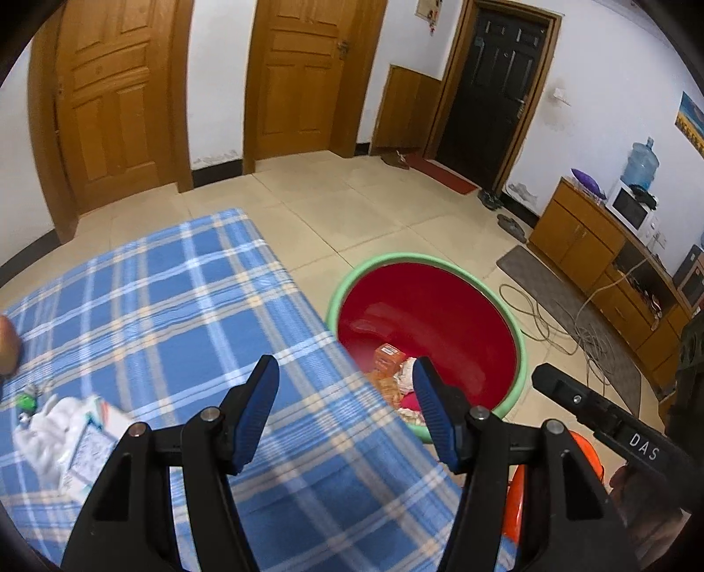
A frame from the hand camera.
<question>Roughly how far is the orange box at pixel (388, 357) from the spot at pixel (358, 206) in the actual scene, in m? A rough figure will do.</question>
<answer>1.2 meters</answer>
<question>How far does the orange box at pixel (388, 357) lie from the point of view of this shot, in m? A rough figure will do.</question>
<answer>0.5 meters</answer>
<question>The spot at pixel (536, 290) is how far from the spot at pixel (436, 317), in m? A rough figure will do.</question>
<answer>1.3 meters</answer>
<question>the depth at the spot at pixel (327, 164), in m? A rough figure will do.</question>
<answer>1.9 meters</answer>
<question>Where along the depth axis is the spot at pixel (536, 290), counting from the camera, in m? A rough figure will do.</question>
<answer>1.3 meters</answer>
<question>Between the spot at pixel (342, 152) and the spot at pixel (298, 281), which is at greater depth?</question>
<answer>the spot at pixel (342, 152)</answer>
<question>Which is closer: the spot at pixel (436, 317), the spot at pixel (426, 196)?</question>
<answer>the spot at pixel (436, 317)</answer>
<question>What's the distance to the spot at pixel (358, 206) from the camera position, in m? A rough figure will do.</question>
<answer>1.5 meters</answer>
